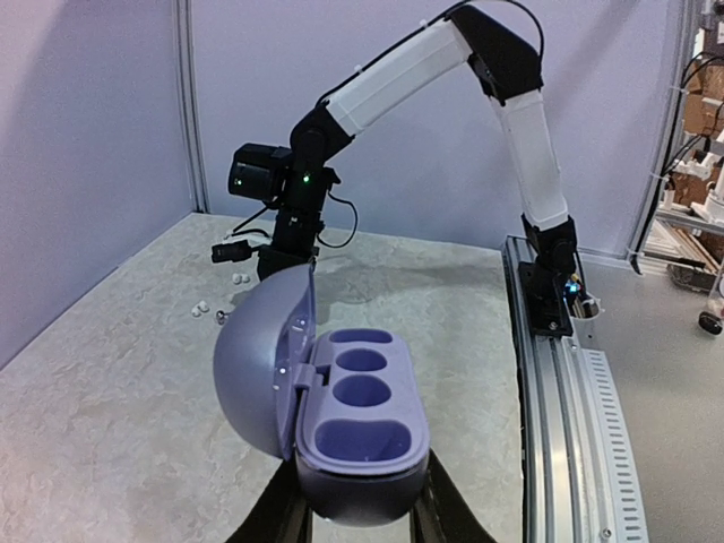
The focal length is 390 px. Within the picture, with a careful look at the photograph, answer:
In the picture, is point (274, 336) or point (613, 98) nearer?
point (274, 336)

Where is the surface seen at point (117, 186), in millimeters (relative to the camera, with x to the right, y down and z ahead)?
(-466, -154, 632)

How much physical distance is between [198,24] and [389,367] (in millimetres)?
910

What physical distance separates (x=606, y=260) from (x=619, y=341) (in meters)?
0.275

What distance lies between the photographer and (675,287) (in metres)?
0.616

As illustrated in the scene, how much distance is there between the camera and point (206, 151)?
2.807 feet

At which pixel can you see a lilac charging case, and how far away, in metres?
(362, 442), 0.072 metres

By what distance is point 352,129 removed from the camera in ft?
1.414

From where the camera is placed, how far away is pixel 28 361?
16.34 inches

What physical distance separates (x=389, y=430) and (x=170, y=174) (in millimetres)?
876

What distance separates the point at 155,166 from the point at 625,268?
1024 mm

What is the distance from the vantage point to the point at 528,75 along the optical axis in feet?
1.232

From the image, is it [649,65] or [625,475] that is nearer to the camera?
[625,475]

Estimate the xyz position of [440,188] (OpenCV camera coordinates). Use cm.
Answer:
(16.5, -15.7, 75.6)

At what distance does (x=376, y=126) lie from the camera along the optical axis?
0.727 meters

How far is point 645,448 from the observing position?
0.329 metres

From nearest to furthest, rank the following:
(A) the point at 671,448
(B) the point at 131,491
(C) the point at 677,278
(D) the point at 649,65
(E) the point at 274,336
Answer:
(E) the point at 274,336 → (B) the point at 131,491 → (A) the point at 671,448 → (D) the point at 649,65 → (C) the point at 677,278

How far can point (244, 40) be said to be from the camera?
27.48 inches
